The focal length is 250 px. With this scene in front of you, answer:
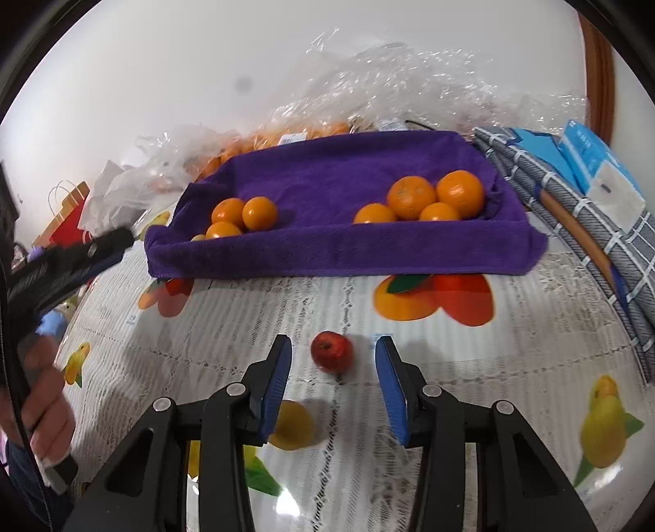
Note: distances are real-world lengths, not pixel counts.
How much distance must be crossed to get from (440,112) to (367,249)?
308mm

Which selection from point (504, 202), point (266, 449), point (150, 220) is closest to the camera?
point (266, 449)

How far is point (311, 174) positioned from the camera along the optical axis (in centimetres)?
30.0

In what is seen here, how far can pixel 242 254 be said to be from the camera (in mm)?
185

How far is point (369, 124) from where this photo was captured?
319mm

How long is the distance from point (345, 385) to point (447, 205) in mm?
140

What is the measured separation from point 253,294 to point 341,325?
0.250ft

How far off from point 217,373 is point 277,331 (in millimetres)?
52

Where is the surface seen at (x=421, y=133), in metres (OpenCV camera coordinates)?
(0.115, -0.188, 0.272)

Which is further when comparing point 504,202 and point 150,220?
point 150,220

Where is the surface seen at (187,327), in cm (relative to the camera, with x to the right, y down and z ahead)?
(-11.9, 4.0, 18.0)

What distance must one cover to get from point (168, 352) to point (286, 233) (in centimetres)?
13.6

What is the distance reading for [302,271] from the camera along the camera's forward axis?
7.31 inches

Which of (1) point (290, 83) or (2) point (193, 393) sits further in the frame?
(1) point (290, 83)

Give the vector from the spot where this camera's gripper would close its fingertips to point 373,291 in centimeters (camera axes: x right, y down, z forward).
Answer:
(2.7, -2.8, 4.1)

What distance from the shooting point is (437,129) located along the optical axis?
0.29 metres

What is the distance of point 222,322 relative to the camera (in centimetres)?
17.8

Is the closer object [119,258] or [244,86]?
[119,258]

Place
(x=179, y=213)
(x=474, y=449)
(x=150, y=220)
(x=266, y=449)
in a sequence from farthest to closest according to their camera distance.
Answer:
(x=150, y=220) → (x=179, y=213) → (x=266, y=449) → (x=474, y=449)

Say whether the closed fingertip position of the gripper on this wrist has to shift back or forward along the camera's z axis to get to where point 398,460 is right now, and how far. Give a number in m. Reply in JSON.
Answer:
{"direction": "back", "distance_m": 0.032}

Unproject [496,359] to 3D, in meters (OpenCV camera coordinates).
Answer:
(0.096, 0.047, 0.120)

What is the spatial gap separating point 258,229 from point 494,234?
0.20 meters

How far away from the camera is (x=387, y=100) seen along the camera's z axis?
32.5 cm

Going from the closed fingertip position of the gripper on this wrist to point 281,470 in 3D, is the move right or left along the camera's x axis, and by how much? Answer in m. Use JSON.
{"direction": "left", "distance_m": 0.028}

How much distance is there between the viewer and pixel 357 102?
340mm

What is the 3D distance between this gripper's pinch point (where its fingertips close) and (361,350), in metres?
0.02

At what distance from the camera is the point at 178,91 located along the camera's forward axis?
0.36m
